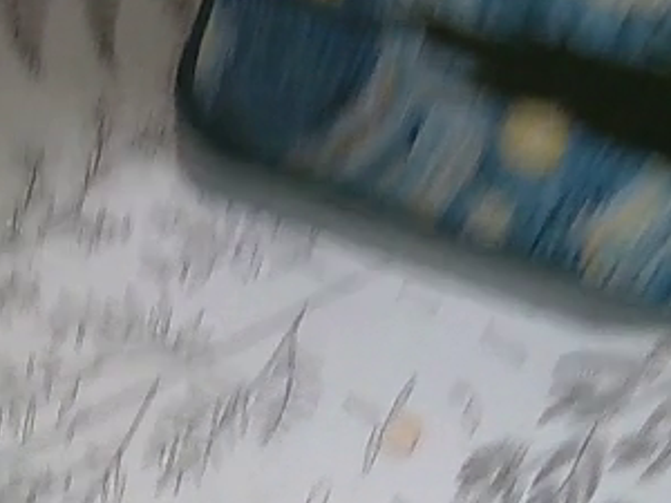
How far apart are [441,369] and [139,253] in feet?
0.26

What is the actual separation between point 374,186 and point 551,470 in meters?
0.12

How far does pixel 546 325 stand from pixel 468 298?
0.85 inches

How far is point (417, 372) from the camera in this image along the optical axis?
0.22 meters

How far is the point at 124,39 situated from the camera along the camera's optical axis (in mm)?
212

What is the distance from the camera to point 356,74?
0.477 feet

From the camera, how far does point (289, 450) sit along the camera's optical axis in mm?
214

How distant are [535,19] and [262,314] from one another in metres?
0.10

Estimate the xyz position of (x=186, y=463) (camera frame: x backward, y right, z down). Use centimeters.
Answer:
(-20.9, -3.6, 5.1)

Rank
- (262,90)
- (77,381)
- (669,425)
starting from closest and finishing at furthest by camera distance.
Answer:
1. (262,90)
2. (77,381)
3. (669,425)

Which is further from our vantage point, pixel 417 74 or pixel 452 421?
pixel 452 421

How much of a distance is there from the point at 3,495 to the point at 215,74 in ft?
0.39

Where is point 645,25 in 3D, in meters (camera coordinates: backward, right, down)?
(-0.155, 0.053, -0.039)

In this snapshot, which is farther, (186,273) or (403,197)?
(186,273)

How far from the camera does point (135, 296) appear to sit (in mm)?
209

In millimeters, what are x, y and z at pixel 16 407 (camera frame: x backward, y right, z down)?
(-202, -76, 37)

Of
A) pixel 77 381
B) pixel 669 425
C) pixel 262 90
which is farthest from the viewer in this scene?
pixel 669 425

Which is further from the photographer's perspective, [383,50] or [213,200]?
[213,200]

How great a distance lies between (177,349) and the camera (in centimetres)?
21.0

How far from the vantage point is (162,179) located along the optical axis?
0.695 ft

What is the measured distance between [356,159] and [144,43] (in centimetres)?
9.3

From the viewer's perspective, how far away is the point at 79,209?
207 mm

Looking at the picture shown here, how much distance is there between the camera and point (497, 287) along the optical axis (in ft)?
0.75
